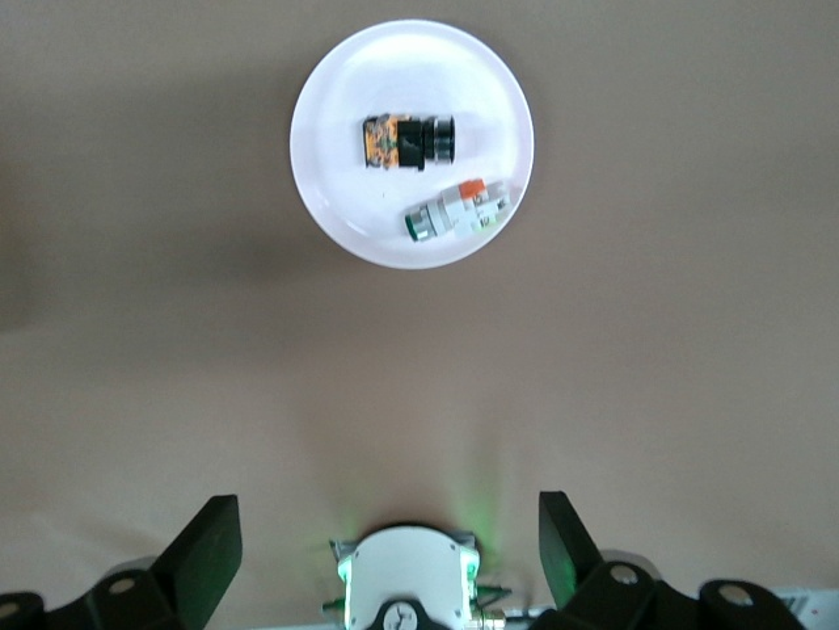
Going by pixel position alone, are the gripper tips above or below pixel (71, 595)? above
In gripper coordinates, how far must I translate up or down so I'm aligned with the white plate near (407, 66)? up 21.5cm
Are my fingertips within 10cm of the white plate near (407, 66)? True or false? false
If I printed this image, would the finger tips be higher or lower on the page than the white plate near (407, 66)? lower
